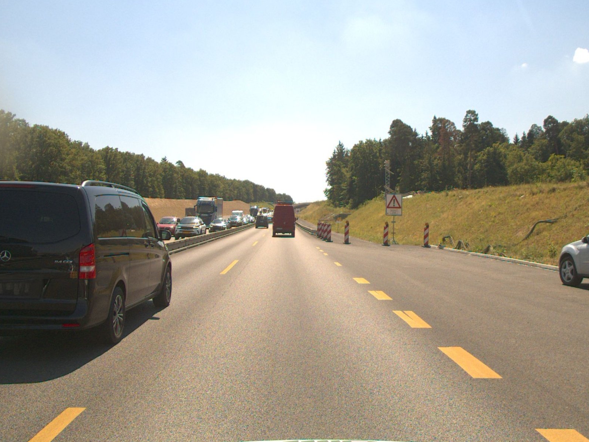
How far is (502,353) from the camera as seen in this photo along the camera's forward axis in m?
7.03

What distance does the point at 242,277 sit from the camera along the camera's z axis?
1594cm

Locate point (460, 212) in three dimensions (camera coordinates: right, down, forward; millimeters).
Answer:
(12100, -566, 43616)

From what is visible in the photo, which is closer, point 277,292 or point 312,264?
point 277,292

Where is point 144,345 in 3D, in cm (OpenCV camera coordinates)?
(-181, 144, 729)

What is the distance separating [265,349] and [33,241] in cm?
291

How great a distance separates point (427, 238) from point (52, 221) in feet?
111

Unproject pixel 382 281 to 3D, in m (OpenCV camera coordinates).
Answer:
(2.27, 1.48, 15.38)

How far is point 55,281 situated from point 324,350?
315 centimetres

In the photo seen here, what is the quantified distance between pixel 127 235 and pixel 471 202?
130ft

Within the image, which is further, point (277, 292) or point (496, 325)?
point (277, 292)

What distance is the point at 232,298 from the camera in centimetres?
1164

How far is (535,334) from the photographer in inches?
324

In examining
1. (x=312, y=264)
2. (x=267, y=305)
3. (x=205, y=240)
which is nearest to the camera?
(x=267, y=305)

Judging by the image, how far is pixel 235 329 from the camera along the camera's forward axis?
8360mm

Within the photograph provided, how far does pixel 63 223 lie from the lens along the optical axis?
5.61 m

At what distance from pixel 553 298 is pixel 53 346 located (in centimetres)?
1024

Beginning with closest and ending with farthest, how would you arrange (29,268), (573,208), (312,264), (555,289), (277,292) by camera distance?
1. (29,268)
2. (277,292)
3. (555,289)
4. (312,264)
5. (573,208)

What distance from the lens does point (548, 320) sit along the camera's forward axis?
9.49 metres

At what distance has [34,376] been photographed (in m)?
5.73

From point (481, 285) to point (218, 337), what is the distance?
8714mm

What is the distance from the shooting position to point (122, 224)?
7565 mm

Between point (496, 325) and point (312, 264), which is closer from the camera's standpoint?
point (496, 325)
